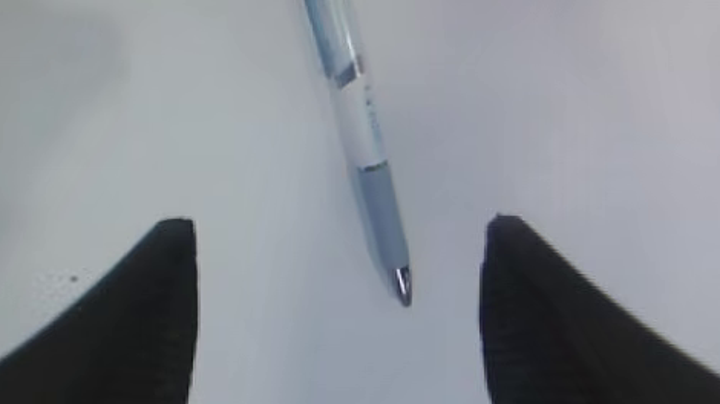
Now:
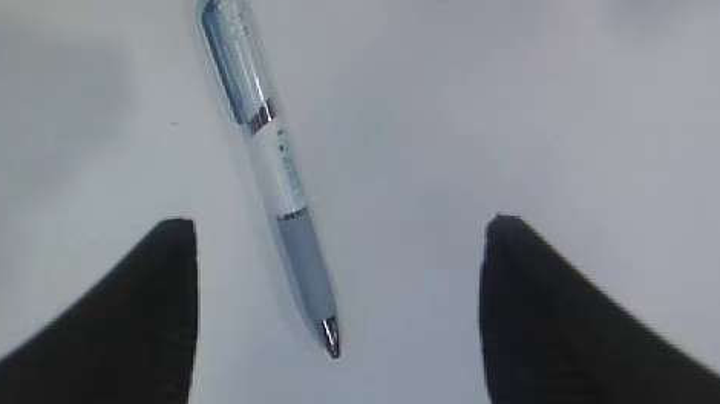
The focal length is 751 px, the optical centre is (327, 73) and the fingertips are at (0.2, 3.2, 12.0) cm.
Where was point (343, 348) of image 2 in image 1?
[414, 298]
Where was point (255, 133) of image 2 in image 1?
[342, 88]
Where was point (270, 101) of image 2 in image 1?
[360, 58]
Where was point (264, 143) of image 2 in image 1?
[351, 97]
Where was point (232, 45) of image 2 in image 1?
[326, 1]
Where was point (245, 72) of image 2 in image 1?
[337, 28]
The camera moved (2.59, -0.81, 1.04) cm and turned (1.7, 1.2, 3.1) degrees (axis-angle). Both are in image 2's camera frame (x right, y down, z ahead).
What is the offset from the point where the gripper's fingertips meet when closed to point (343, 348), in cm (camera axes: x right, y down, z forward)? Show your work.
Same point in image 1: (414, 298)
Lens distortion: small
With the camera's turn undone = (414, 298) rotated by (-1.7, -1.2, -3.1) degrees = (412, 317)
Parallax in x = 412 − 343 = 69 px
Pixels from centre = 412 − 327 = 85 px
Depth = (focal length × move right − pixels from centre × move ahead) ÷ parallax = (751 × 2.59 − 85 × 1.04) ÷ 69 = (1945.09 − 88.4) ÷ 69 = 1856.69 ÷ 69 = 26.9 cm
Right of the camera = (x − centre x) × depth ÷ focal length = (343 − 327) × 26.9 ÷ 751 = 0.6 cm
Down from the camera = (y − centre y) × depth ÷ focal length = (348 − 73) × 26.9 ÷ 751 = 9.9 cm
Offset = (right, down, depth) − fingertips = (0.6, 9.9, 26.9) − (0.2, 3.2, 12.0) = (0.4, 6.7, 14.9) cm
Between the fingers? no
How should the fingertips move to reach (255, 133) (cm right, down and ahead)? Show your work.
Same point in image 1: (342, 88)
Lens distortion: small
With the camera's turn undone = (342, 88) rotated by (-1.7, -1.2, -3.1) degrees = (328, 110)
Parallax in x = 328 − 255 = 73 px
Pixels from centre = 328 − 327 = 1 px
Depth = (focal length × move right − pixels from centre × move ahead) ÷ parallax = (751 × 2.59 − 1 × 1.04) ÷ 73 = (1945.09 − 1.04) ÷ 73 = 1944.05 ÷ 73 = 26.6 cm
Right of the camera = (x − centre x) × depth ÷ focal length = (255 − 327) × 26.6 ÷ 751 = -2.6 cm
Down from the camera = (y − centre y) × depth ÷ focal length = (133 − 73) × 26.6 ÷ 751 = 2.1 cm
Offset = (right, down, depth) − fingertips = (-2.6, 2.1, 26.6) − (0.2, 3.2, 12.0) = (-2.8, -1.1, 14.6) cm
Between the fingers? no
